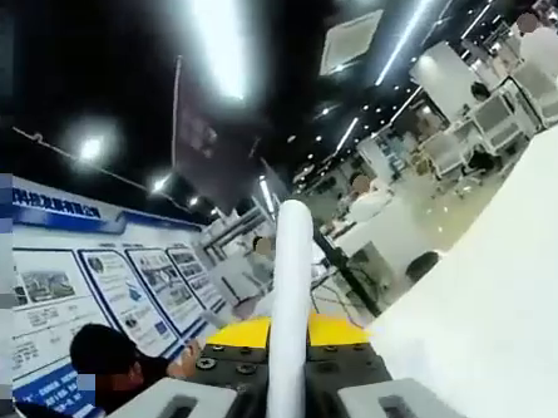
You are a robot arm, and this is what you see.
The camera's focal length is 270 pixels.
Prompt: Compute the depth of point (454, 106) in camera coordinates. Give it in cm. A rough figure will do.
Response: 414 cm

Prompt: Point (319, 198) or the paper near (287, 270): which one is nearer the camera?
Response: the paper near (287, 270)

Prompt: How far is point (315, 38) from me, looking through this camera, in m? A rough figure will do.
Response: 2.54 m

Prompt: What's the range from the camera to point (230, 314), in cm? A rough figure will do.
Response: 385 cm

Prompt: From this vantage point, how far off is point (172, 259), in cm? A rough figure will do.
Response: 339 cm

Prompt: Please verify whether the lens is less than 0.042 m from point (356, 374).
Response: no

